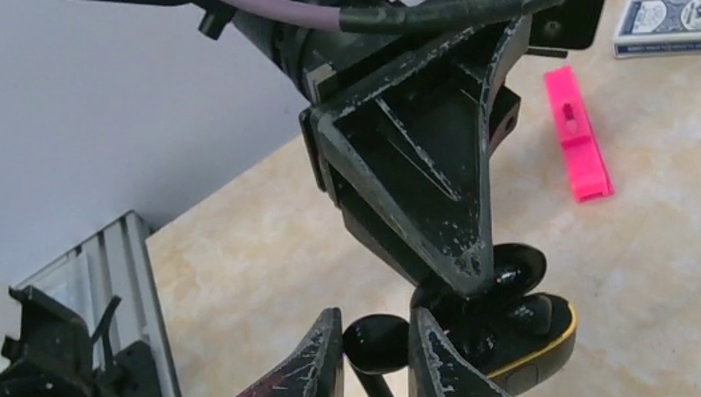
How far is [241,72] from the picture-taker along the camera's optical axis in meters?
0.650

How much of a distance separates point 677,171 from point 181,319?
42.6 centimetres

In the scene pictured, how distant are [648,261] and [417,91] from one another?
0.232 meters

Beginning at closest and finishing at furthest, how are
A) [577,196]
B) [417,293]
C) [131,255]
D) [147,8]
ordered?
[417,293]
[577,196]
[147,8]
[131,255]

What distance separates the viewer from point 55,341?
14.32 inches

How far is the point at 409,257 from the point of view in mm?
218

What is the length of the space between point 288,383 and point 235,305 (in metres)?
0.422

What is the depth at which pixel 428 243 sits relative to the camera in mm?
194

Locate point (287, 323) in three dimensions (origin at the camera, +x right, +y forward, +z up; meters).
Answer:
(-0.050, 0.463, -0.101)

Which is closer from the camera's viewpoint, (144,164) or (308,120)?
(308,120)

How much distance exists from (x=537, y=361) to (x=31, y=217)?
24.00 inches

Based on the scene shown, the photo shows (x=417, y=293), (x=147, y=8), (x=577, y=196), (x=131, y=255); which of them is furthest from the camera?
(x=131, y=255)

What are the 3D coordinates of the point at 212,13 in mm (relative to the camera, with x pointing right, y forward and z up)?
(-58, 256, 78)

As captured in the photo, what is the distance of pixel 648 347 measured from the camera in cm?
32.2

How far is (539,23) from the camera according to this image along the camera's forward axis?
27.1cm

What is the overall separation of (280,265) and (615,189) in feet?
0.929

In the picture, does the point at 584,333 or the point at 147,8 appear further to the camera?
the point at 147,8

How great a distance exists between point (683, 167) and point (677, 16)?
0.159m

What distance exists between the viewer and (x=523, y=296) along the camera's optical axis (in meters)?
0.197

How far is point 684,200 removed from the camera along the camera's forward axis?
14.90 inches

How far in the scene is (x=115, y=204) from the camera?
67.1cm

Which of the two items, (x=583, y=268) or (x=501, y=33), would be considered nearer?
(x=501, y=33)

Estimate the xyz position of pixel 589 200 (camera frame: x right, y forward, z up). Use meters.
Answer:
(0.177, 0.413, -0.001)
